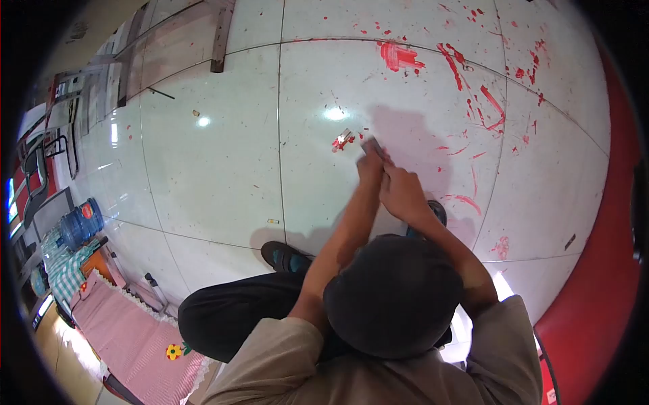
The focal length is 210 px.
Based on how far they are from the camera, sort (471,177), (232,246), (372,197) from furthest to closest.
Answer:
1. (232,246)
2. (471,177)
3. (372,197)

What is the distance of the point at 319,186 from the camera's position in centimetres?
53.1

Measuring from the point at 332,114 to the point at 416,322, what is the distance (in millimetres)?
446

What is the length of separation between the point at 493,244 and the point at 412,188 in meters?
0.50

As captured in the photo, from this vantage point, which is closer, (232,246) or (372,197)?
(372,197)

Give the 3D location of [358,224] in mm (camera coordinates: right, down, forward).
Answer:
(51, 24, 370)

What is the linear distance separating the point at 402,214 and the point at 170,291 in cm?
151.1

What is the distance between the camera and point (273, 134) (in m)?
0.48

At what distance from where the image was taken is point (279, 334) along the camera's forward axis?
245 millimetres

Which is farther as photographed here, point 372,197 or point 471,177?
point 471,177

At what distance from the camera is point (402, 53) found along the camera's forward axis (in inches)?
14.15

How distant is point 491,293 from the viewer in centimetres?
23.7

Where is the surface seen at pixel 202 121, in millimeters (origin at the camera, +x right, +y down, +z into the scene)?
(-371, -261, 478)

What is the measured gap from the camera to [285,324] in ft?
0.86

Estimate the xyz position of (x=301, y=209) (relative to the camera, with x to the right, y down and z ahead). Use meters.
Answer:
(-0.078, -0.004, 0.568)

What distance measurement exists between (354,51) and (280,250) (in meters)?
0.57

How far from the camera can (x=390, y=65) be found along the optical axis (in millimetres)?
375

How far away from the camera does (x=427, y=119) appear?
42.1cm

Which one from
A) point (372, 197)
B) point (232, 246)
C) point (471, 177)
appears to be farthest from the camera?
point (232, 246)

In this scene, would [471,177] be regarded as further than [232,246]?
No

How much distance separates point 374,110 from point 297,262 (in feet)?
1.51

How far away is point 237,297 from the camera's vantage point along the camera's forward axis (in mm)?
352

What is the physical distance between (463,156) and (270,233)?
23.46 inches
